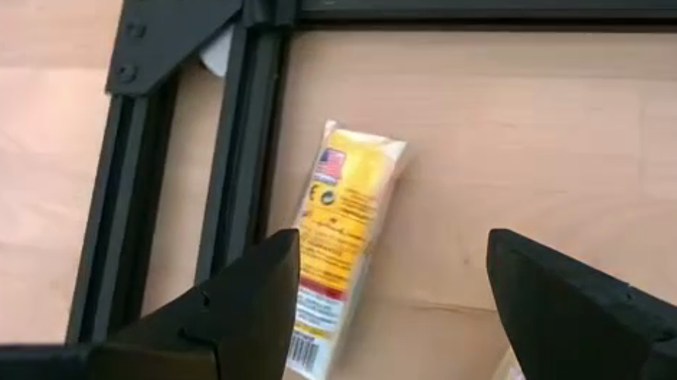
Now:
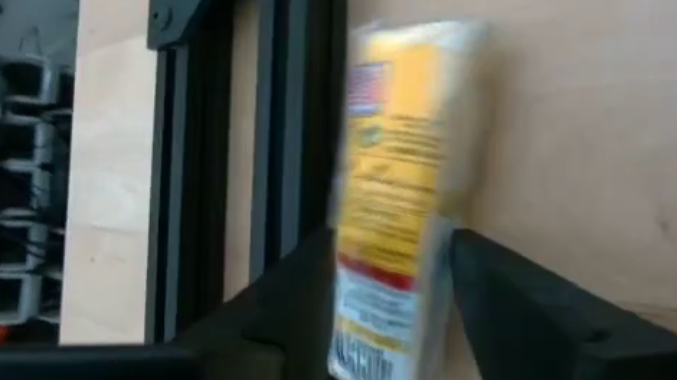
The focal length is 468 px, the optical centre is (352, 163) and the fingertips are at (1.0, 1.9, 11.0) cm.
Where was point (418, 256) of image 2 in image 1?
[348, 278]
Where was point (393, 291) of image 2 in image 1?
[327, 299]
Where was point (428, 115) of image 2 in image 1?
[368, 193]
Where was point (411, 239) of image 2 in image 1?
[346, 267]
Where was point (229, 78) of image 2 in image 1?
[169, 131]
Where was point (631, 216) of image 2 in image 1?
[450, 255]
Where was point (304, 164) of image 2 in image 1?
[249, 207]
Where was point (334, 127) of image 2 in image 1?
[269, 182]
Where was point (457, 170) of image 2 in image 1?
[376, 228]
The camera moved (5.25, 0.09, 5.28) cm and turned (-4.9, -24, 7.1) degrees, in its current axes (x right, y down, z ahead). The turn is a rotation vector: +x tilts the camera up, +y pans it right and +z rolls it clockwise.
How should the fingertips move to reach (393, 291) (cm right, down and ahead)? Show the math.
Same point in image 1: (327, 299)
Lens distortion: small
Without the rotation = (327, 299) rotated by (4.9, 24, -7.1) degrees = (545, 254)
Disparity in x = 545 - 393 = 152 px
Pixels from centre = 545 - 352 = 193 px
Depth = (focal length · move right - pixels from centre · move ahead) / disparity = (468 · 5.25 - 193 · 5.28) / 152 = (2457 - 1019.04) / 152 = 1437.96 / 152 = 9.5 cm
Right of the camera = (x - centre x) · depth / focal length = (393 - 352) · 9.5 / 468 = 0.8 cm
Down from the camera = (y - centre y) · depth / focal length = (291 - 163) · 9.5 / 468 = 2.6 cm
From the fingertips = (right, down, depth) - fingertips = (0.8, 2.6, 9.5) - (1.0, 1.9, 11.0) = (-0.2, 0.7, -1.5) cm
Would the fingertips close on that exact spot? yes
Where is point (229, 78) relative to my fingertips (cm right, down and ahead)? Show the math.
Same point in image 1: (169, 131)
Lens distortion: small
Without the rotation = (169, 131) rotated by (4.9, 24, -7.1) degrees = (368, 103)
Disparity in x = 368 - 229 = 139 px
Pixels from centre = 368 - 352 = 16 px
Depth = (focal length · move right - pixels from centre · move ahead) / disparity = (468 · 5.25 - 16 · 5.28) / 139 = (2457 - 84.48) / 139 = 2372.52 / 139 = 17.1 cm
Right of the camera = (x - centre x) · depth / focal length = (229 - 352) · 17.1 / 468 = -4.5 cm
Down from the camera = (y - centre y) · depth / focal length = (78 - 163) · 17.1 / 468 = -3.1 cm
From the fingertips = (right, down, depth) - fingertips = (-4.5, -3.1, 17.1) - (1.0, 1.9, 11.0) = (-5.5, -5.0, 6.1) cm
Would the fingertips close on that exact spot? no
